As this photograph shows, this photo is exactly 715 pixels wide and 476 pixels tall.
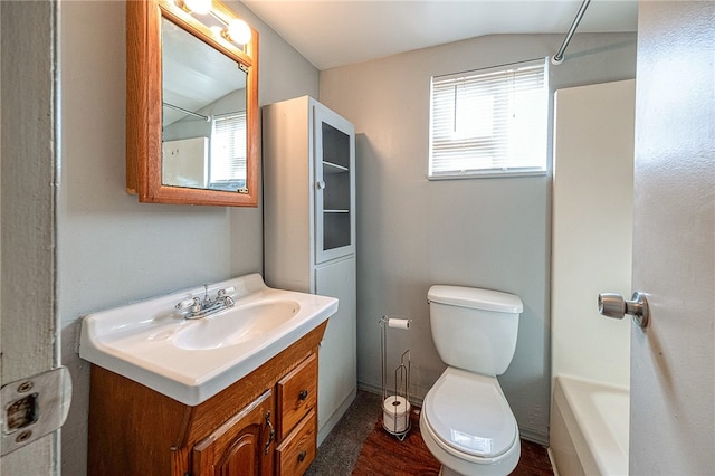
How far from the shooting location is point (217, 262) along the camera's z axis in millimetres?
1294

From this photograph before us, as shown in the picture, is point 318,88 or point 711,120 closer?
point 711,120

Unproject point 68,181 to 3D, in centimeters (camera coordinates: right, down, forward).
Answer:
(-86, -17, 84)

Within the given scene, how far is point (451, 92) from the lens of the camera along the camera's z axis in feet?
5.70

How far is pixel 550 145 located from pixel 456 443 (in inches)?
59.0

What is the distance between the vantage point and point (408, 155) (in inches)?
71.6

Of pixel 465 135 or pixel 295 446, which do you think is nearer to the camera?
pixel 295 446

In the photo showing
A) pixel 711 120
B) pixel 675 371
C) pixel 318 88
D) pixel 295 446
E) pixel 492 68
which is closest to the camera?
pixel 711 120

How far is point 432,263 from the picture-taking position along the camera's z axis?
178 centimetres

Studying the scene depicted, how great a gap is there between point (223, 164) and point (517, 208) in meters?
1.53

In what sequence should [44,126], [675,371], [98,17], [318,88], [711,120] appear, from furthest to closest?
1. [318,88]
2. [98,17]
3. [675,371]
4. [711,120]
5. [44,126]

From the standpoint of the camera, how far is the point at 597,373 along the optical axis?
55.5 inches

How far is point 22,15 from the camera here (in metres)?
0.25

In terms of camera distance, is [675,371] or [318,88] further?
[318,88]

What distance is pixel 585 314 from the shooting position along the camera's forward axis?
1.42 meters

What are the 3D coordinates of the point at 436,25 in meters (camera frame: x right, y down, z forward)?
(0.43, -1.15, 1.53)

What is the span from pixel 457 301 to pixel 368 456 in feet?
3.02

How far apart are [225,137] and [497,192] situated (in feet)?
4.75

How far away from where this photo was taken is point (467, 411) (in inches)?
48.4

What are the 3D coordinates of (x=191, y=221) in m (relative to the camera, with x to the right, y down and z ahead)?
(-0.69, -0.07, 1.18)

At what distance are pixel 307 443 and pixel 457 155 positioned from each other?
1.70 m

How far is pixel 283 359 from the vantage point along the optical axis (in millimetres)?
1003

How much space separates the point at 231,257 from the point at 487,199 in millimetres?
1424
